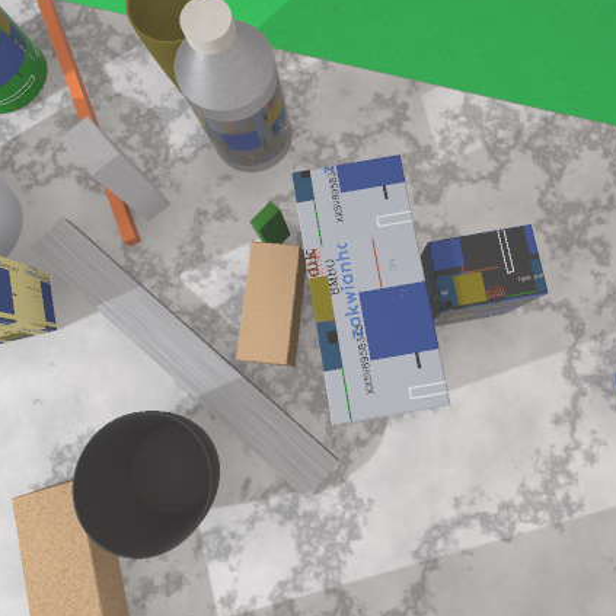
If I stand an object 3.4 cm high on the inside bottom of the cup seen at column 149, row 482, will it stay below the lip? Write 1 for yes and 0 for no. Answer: 1
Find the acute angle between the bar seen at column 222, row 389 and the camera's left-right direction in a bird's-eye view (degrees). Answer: 41
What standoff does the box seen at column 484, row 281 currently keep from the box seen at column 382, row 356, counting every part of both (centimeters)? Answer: 0.8
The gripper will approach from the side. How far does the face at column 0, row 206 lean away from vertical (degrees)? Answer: 6
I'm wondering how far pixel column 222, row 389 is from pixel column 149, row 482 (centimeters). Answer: 8.7
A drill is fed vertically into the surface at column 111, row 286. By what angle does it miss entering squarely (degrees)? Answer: 0
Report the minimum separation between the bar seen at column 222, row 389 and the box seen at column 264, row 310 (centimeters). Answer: 1.0
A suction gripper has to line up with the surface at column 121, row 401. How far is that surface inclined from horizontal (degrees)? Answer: 0
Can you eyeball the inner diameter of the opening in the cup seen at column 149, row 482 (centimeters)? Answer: 8.7
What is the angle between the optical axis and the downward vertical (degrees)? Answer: 9
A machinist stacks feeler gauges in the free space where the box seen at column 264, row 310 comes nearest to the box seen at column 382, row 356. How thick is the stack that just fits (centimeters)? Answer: 0.5
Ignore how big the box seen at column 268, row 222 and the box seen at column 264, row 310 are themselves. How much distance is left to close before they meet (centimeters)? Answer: 0.4
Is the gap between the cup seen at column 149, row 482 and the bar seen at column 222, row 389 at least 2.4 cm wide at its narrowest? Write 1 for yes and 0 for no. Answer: 0
